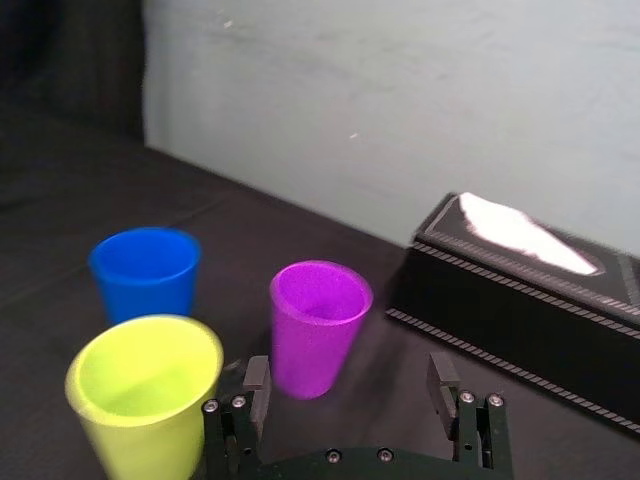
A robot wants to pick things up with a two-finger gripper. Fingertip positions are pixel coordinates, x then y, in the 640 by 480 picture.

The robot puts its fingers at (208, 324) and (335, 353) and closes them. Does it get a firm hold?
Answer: No

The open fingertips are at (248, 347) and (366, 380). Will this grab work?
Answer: No

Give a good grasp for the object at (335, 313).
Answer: [[254, 310], [373, 337]]

